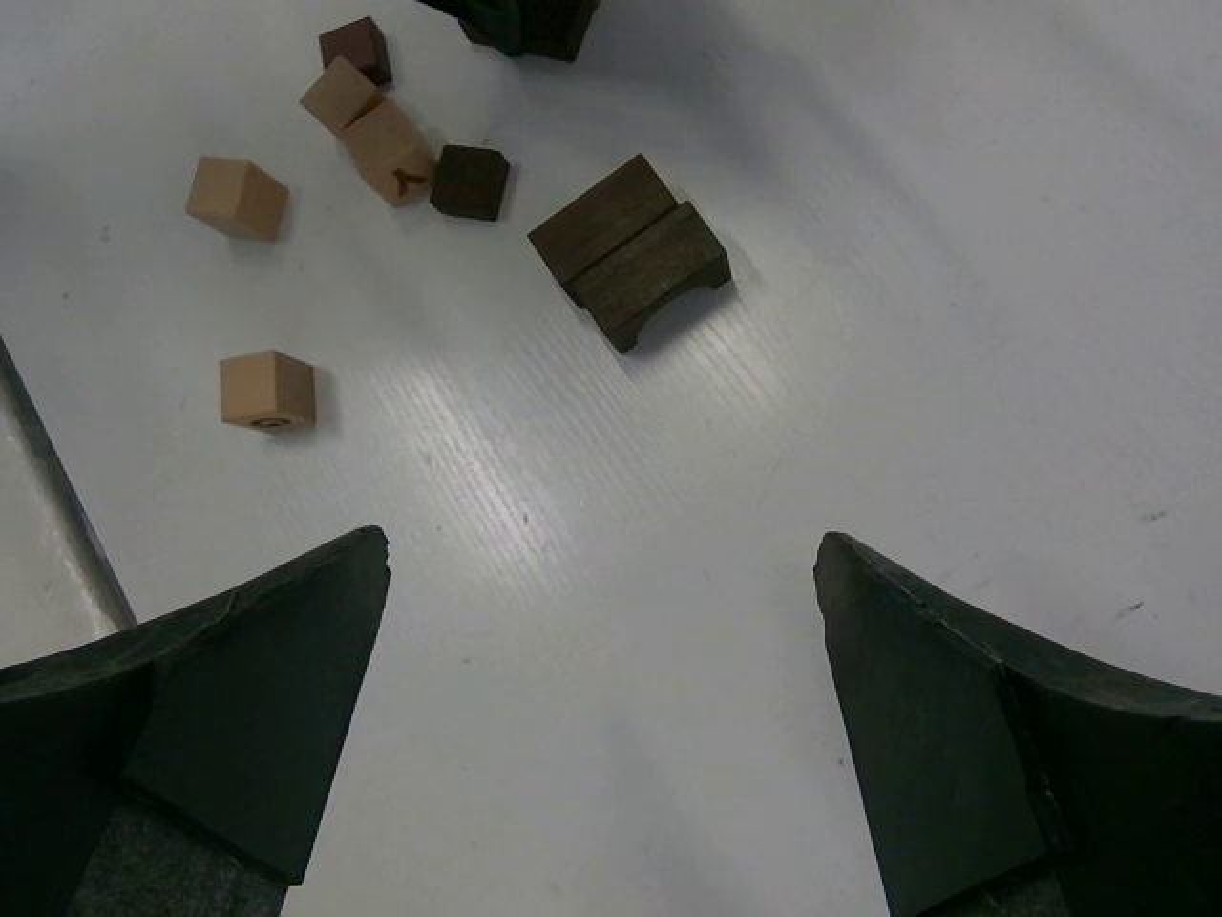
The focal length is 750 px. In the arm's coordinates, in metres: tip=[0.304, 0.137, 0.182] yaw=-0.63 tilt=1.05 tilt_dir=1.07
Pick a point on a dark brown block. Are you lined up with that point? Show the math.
Dark brown block: at (358, 42)
Spot straight below the gripper: (703, 561)
Gap right in the image: about -0.167 m
Gap up in the image: about 0.254 m
Image right, in the arm's axes = (cos(yaw), sin(yaw)) = (cos(-0.63), sin(-0.63)) = (0.808, -0.589)
Image up, in the arm's axes = (-sin(yaw), cos(yaw)) = (0.589, 0.808)
Move = gap right * image right + gap up * image up = -0.167 * (0.808, -0.589) + 0.254 * (0.589, 0.808) = (0.015, 0.304) m
Target = tip + move = (0.304, 0.137) + (0.015, 0.304) = (0.319, 0.441) m
Distance to move = sqrt(0.015^2 + 0.304^2) = 0.304 m
Lined up (within 0.02 m)? 0.304 >= 0.02, so no
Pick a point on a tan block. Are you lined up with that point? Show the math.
Tan block: at (264, 386)
Spot straight below the gripper: (703, 561)
Gap right in the image: about -0.195 m
Gap up in the image: about 0.077 m
Image right, in the arm's axes = (cos(yaw), sin(yaw)) = (cos(-0.63), sin(-0.63)) = (0.808, -0.589)
Image up, in the arm's axes = (-sin(yaw), cos(yaw)) = (0.589, 0.808)
Move = gap right * image right + gap up * image up = -0.195 * (0.808, -0.589) + 0.077 * (0.589, 0.808) = (-0.112, 0.177) m
Target = tip + move = (0.304, 0.137) + (-0.112, 0.177) = (0.192, 0.314) m
Distance to move = sqrt((-0.112)^2 + 0.177^2) = 0.209 m
Lined up (within 0.02 m)? 0.209 >= 0.02, so no
